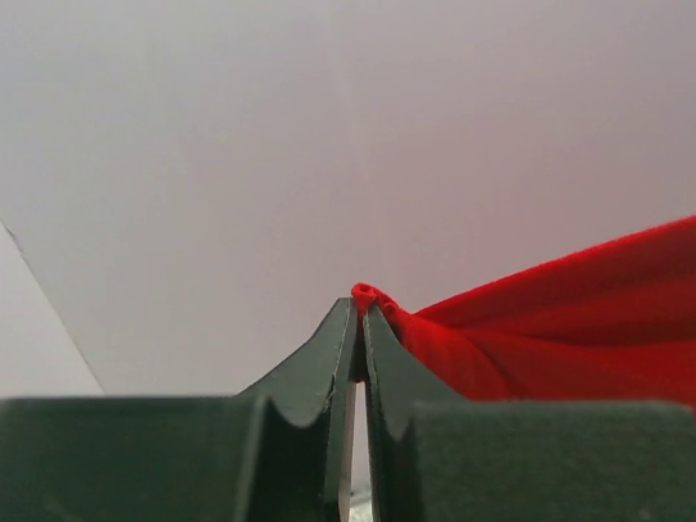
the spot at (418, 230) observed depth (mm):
613
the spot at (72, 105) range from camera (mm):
501
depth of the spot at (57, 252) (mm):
551
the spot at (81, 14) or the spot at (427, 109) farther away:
spot at (427, 109)
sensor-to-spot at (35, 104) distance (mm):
496
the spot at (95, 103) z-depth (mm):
503
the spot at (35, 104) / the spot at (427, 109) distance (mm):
403
